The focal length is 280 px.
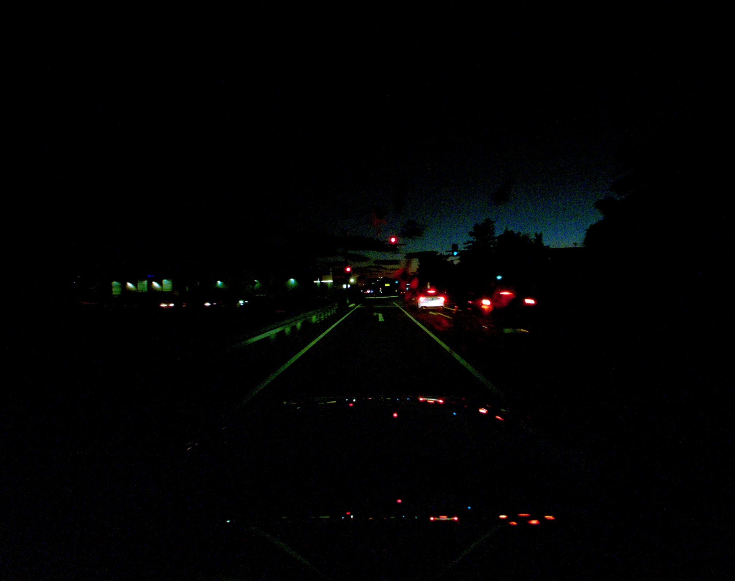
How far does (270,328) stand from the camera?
678 cm

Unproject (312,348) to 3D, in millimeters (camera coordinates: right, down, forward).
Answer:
(-1578, 1528, 7176)

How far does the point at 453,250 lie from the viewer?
100 feet

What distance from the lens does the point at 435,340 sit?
804cm

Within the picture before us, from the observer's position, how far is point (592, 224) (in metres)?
51.0

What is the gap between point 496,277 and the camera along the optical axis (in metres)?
42.6

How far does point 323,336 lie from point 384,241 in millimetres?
19469

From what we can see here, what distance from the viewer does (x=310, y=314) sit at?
10.7 m

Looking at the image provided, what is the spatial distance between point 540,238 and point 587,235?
2806 cm

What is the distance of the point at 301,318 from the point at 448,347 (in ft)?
16.4

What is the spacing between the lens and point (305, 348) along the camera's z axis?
717cm

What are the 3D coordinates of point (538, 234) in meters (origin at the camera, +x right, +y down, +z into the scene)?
(20.08, -6.49, 33.29)

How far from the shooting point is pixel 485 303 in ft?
24.9

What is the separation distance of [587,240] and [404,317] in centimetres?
5480

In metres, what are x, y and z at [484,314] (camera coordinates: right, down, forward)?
(3.03, 0.69, 7.49)

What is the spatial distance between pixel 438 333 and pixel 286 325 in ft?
15.8

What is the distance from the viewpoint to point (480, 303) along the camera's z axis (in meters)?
7.82
